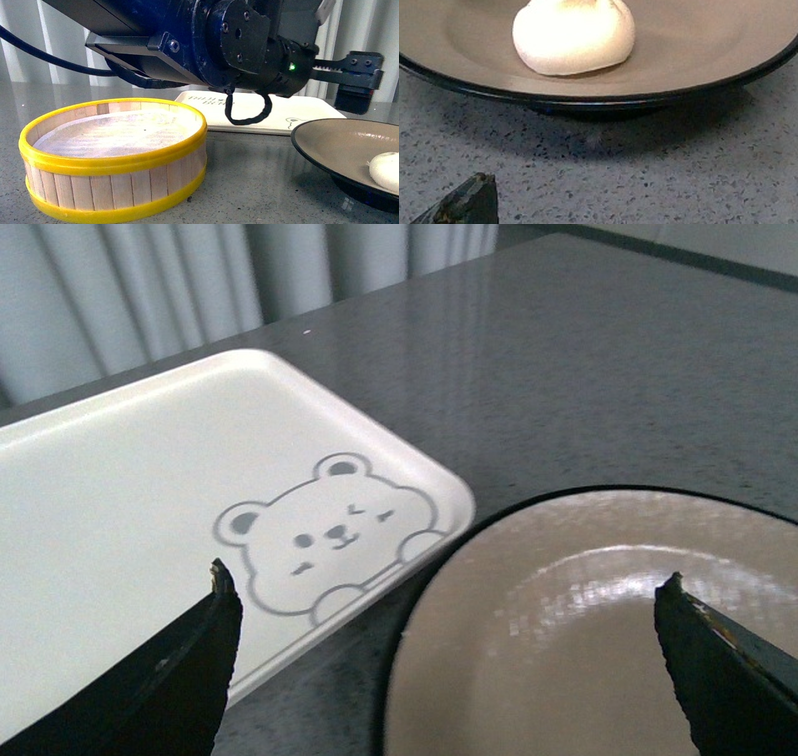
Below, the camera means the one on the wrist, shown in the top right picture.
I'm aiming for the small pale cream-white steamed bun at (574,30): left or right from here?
Left, I think.
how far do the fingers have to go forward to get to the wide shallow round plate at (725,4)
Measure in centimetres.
Around 20 centimetres to go.
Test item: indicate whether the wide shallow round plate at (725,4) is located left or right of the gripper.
right
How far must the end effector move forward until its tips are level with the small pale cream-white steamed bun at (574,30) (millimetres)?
About 124 millimetres along the axis.
